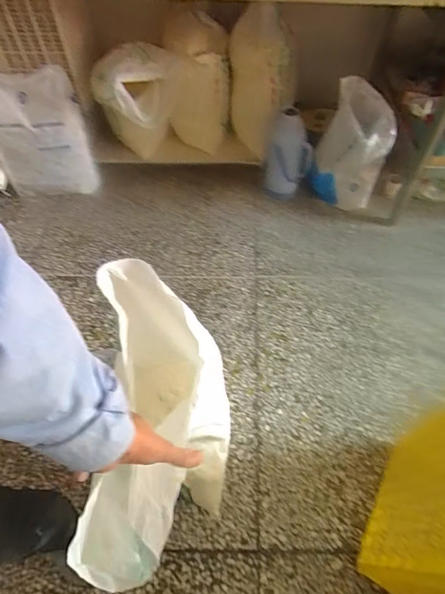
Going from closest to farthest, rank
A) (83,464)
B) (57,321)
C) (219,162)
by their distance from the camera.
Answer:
(57,321), (83,464), (219,162)

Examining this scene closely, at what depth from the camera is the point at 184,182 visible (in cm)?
174.3

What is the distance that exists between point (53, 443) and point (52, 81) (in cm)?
145.0

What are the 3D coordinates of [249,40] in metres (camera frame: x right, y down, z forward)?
(0.110, -1.056, 1.496)

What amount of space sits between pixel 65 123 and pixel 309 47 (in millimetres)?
1017

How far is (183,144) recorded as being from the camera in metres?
1.761

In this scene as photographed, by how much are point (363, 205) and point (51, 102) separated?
1339mm

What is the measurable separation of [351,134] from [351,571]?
135.8 cm

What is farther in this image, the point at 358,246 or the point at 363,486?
the point at 358,246

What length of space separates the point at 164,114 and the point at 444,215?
52.00 inches

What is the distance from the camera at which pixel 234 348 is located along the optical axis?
127.6cm

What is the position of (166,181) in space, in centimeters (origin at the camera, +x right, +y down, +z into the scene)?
(-26.7, -55.5, 177.0)

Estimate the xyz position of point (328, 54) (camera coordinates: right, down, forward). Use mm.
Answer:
(432, -987, 1468)

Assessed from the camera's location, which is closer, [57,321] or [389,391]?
[57,321]

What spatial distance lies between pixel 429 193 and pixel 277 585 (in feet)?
5.246

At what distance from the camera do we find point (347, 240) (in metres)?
1.546

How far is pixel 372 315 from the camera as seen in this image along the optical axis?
1340 mm

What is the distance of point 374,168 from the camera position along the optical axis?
5.060 feet

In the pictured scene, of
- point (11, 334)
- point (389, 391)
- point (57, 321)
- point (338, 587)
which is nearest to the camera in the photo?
point (11, 334)

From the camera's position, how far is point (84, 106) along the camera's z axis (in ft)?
5.147

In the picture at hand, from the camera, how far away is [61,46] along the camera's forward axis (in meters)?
1.321

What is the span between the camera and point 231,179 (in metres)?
1.711

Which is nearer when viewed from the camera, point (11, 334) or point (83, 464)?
point (11, 334)
